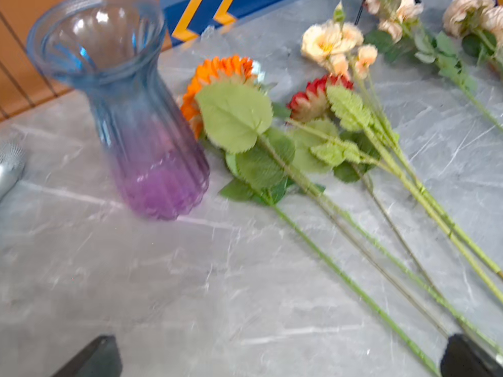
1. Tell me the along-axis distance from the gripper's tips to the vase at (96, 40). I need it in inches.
It's 9.3 in.
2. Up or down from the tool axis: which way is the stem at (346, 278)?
Go down.
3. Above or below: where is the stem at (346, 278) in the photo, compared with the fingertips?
The stem at (346, 278) appears above the fingertips in the photo.
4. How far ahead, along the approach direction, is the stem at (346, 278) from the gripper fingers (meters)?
Around 0.206 m to go.
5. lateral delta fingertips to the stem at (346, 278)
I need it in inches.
My estimate is 2.6 in to the right.
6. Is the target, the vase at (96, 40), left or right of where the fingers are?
Left, I think.
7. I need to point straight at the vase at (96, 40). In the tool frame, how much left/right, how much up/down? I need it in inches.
It's 6.2 in to the left and 1.7 in up.
